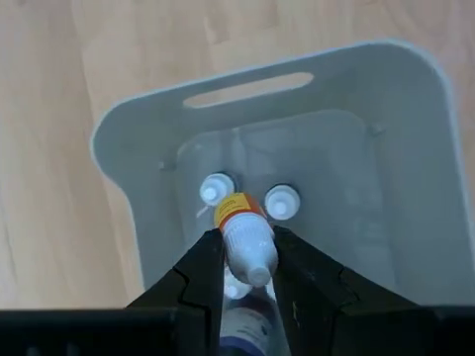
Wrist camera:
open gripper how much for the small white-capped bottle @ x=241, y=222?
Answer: 0.6 inches
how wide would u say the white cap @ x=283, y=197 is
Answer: 0.7 inches
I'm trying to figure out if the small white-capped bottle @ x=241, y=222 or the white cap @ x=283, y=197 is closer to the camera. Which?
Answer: the small white-capped bottle
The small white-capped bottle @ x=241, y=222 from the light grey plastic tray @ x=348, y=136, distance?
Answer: 4.6 inches
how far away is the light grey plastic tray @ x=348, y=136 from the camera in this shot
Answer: 7.1 inches
